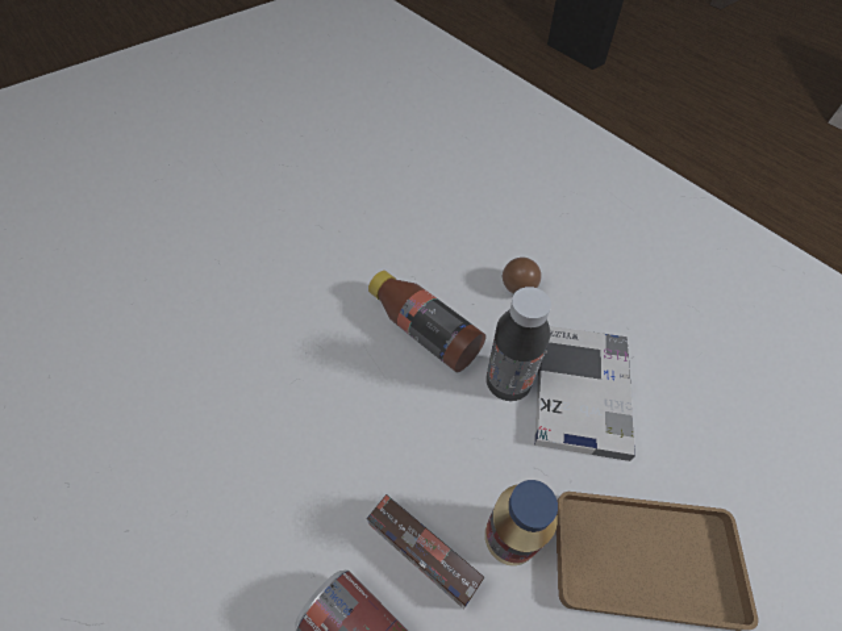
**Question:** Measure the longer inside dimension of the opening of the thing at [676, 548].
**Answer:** 5 inches.

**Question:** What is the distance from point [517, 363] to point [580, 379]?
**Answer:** 4 inches.

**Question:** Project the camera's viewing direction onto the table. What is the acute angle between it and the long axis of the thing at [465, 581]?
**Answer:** 50°.

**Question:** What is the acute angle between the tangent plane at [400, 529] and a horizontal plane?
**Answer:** 0°.

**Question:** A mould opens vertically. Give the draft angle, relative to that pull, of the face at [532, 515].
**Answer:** 90°.

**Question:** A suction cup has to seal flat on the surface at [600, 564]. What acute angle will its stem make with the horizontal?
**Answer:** 90°.

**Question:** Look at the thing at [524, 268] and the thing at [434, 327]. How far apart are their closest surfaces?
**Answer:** 3 inches.

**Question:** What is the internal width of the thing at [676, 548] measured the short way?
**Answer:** 3 inches.

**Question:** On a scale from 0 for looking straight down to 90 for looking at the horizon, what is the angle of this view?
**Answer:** 35°.

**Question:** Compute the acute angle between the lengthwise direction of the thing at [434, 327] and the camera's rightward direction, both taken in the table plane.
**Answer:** 43°.

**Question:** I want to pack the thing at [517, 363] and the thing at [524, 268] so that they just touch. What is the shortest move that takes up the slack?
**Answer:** 3 inches.

